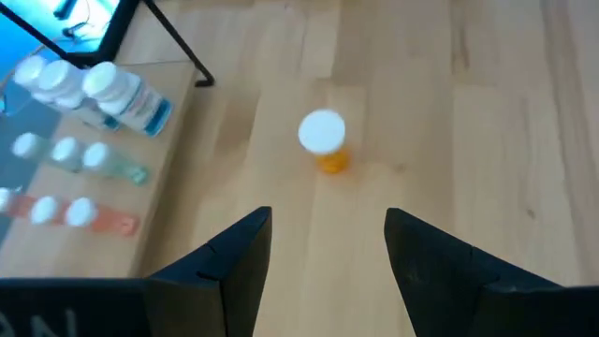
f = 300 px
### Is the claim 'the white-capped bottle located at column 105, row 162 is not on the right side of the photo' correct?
yes

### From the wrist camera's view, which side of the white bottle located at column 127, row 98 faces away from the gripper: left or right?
left

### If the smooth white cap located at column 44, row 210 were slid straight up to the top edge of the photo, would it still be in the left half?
yes

